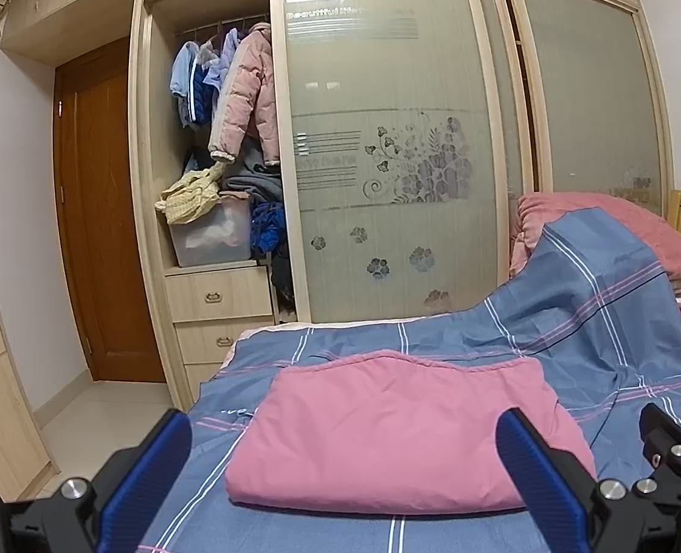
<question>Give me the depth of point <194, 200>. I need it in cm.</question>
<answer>It's about 129.9 cm away.</answer>
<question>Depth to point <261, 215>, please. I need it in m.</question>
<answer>About 1.334 m.</answer>
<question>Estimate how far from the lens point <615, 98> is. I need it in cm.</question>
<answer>About 123.8 cm.</answer>
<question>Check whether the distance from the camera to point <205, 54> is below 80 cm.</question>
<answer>No</answer>
